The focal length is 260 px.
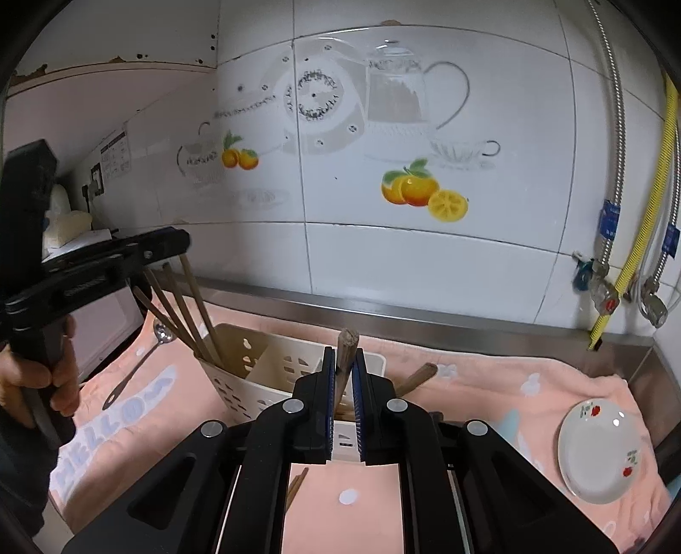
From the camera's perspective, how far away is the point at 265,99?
0.254m

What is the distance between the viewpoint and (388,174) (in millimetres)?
267

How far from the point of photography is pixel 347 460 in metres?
0.269

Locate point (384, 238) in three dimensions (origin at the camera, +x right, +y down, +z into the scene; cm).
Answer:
(5.4, -6.2, 30.8)

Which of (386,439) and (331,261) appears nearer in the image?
(386,439)

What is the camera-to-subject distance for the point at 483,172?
9.03 inches

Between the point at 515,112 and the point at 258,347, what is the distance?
1.275 ft

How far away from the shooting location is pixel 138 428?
10.92 inches

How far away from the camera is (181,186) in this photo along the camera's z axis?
35.9cm

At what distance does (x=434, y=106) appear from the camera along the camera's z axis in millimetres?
210

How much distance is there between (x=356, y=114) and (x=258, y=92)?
134mm

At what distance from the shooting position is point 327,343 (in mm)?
370

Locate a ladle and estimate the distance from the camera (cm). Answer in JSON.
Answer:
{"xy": [141, 362], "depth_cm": 40.0}

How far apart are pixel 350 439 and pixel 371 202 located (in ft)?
0.847

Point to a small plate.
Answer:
[600, 447]

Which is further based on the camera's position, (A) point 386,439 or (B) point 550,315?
(B) point 550,315

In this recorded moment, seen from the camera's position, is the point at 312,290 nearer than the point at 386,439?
No

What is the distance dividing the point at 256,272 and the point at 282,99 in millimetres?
259

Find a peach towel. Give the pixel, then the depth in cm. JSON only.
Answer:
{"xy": [489, 383], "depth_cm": 32.0}

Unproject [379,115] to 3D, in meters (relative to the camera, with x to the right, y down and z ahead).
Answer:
(0.042, -0.187, 0.234)
